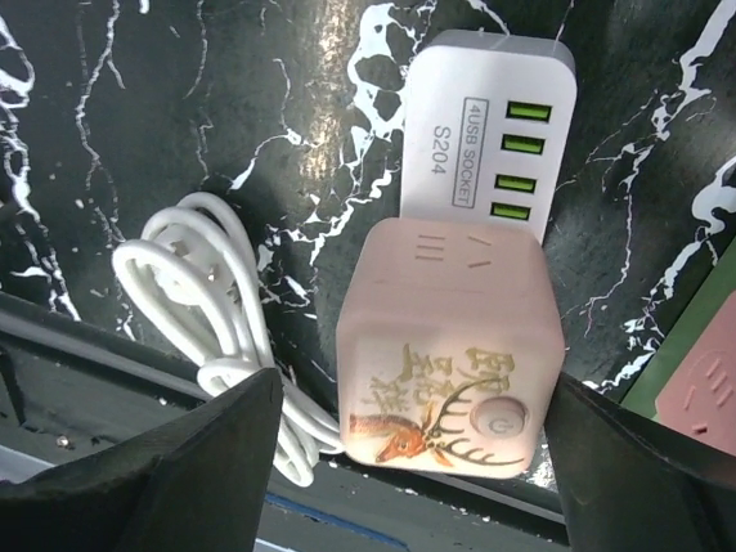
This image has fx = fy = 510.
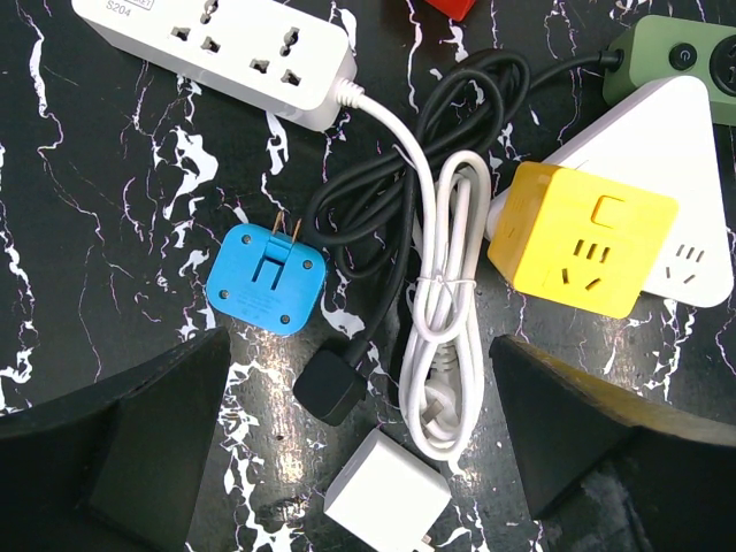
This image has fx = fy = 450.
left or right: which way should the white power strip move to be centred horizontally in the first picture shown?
left

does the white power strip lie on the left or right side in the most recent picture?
left

